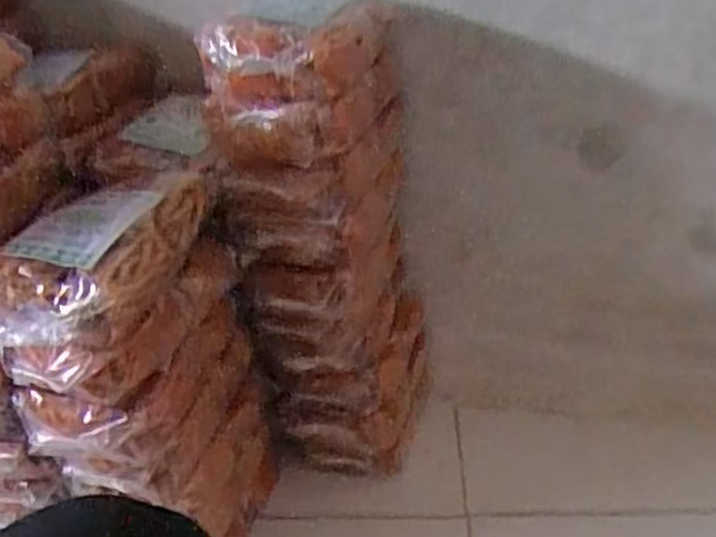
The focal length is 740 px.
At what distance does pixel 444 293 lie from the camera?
35.83 inches

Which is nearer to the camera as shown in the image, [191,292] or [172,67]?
[191,292]

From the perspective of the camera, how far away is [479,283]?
2.951 feet

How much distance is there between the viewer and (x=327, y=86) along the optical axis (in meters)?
0.630

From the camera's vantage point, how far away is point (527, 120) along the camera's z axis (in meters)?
0.770

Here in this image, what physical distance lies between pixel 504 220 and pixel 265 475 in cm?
39.1

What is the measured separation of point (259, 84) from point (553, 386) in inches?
21.13

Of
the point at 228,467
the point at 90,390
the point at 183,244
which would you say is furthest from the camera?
the point at 228,467

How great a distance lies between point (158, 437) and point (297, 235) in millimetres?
210

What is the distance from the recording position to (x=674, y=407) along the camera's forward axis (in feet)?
2.898

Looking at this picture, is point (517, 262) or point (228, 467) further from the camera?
point (517, 262)

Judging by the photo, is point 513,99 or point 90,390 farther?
point 513,99

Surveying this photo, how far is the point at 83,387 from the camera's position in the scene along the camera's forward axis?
1.895 feet

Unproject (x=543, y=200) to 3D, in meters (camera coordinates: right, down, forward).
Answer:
(0.207, -0.076, 0.831)

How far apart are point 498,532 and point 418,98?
456 mm

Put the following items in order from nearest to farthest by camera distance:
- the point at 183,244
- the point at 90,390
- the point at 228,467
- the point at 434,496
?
the point at 90,390, the point at 183,244, the point at 228,467, the point at 434,496

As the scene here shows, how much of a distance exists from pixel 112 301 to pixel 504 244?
482 mm

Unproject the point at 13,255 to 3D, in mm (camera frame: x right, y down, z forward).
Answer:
(-264, -10, 569)

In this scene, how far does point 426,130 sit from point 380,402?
11.53 inches

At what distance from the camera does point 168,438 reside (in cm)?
61.6

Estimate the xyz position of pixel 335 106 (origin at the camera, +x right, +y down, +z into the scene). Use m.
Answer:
(-0.019, -0.136, 0.627)

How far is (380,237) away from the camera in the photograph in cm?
72.0

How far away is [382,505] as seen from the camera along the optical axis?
805 millimetres
